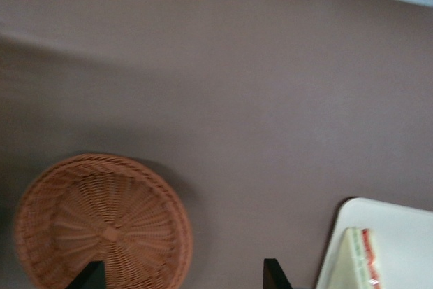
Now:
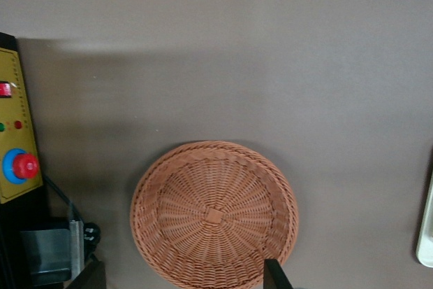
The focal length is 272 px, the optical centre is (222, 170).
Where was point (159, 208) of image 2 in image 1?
[55, 214]
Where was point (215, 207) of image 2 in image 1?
[113, 224]
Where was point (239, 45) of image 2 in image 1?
[165, 69]
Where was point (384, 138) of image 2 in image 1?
[293, 188]
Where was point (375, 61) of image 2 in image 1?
[292, 113]
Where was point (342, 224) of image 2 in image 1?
[242, 266]
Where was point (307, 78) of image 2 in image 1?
[227, 114]
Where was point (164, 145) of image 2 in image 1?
[73, 151]
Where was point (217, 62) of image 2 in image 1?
[141, 80]
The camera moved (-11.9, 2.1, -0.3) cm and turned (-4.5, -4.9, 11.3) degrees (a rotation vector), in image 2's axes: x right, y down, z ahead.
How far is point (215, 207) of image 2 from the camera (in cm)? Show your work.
Match in image 1: (113, 224)
Lens distortion: small
Without the rotation = (113, 224) rotated by (4.5, 4.9, -11.3) degrees = (150, 218)
Parallax in x = 150 - 215 = -65 px
Pixels from centre = 150 - 222 = -72 px
Depth = (focal length * move right - pixels from centre * move ahead) / parallax = (272 * (-11.9) - (-72) * (-0.3)) / (-65) = (-3236.8 - 21.6) / (-65) = -3258.4 / (-65) = 50.1 cm
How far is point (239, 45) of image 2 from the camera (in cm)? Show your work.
Match in image 1: (165, 69)
Lens distortion: small
Without the rotation = (165, 69) rotated by (4.5, 4.9, -11.3) degrees = (166, 57)
Parallax in x = 166 - 239 = -73 px
Pixels from centre = 166 - 222 = -56 px
Depth = (focal length * move right - pixels from centre * move ahead) / parallax = (272 * (-11.9) - (-56) * (-0.3)) / (-73) = (-3236.8 - 16.8) / (-73) = -3253.6 / (-73) = 44.6 cm
